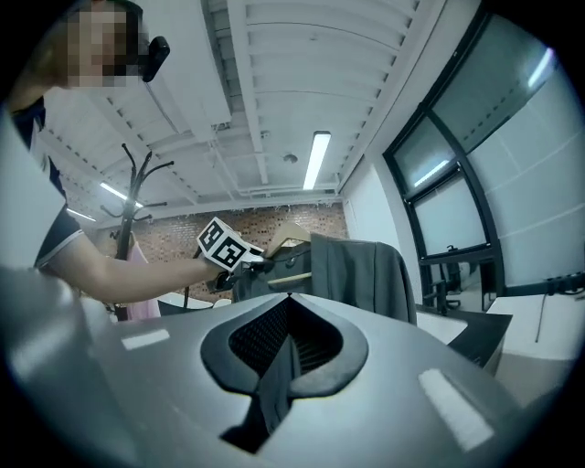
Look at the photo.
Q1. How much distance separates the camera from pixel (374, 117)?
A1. Roughly 136.4 cm.

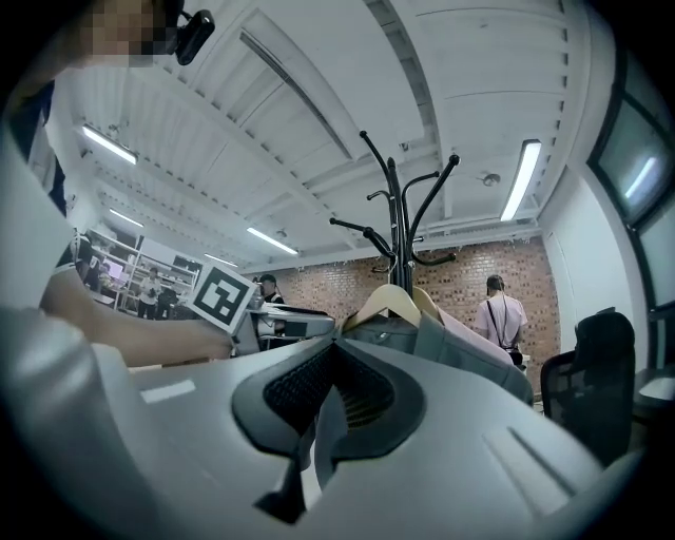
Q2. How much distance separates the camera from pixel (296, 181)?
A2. Roughly 197.8 cm.

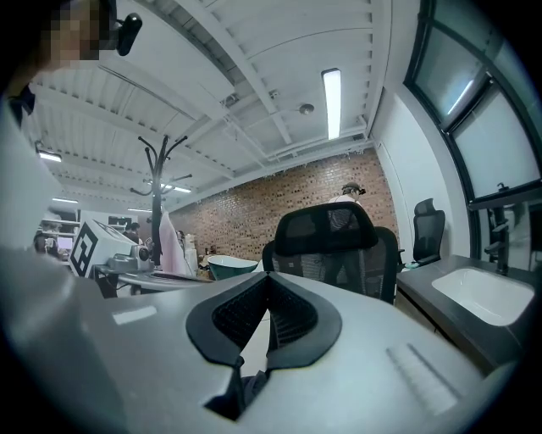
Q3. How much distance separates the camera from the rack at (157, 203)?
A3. Roughly 52.6 cm.

